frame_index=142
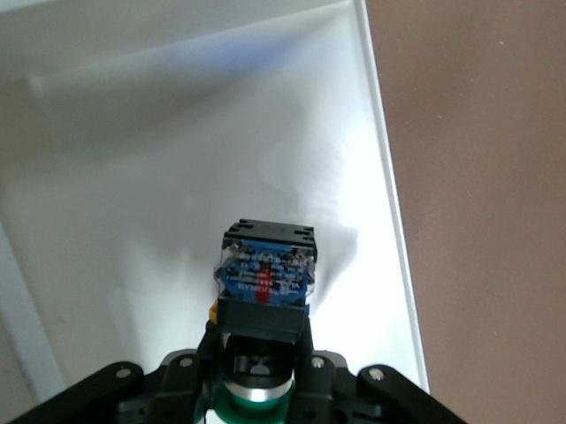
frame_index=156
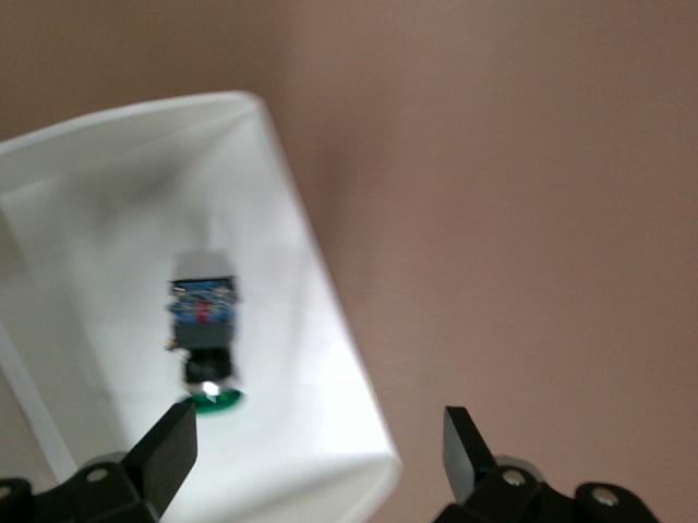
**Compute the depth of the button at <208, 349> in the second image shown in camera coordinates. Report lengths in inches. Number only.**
10.1

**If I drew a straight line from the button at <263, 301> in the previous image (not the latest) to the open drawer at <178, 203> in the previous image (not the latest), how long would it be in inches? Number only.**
3.6

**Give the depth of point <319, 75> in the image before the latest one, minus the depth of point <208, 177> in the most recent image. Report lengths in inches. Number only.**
-3.8

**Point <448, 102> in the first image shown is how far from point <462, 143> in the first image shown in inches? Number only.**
1.2

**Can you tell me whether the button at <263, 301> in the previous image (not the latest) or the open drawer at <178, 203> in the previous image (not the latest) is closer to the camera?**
button

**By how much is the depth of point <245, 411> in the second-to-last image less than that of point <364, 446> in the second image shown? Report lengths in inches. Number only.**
6.4

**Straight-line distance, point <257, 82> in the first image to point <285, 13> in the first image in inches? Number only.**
1.4

